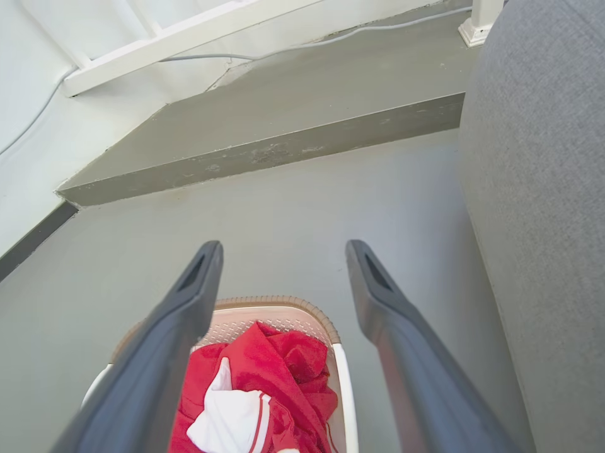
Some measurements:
Input: Checking: how far is point (514,330) from the basket at (279,301)? Not visible? Then just say "none".
Output: 209 millimetres
Input: How far does point (243,224) lie from the point of view of this shot?
Output: 585 millimetres
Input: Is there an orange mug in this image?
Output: no
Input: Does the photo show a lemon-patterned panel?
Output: no
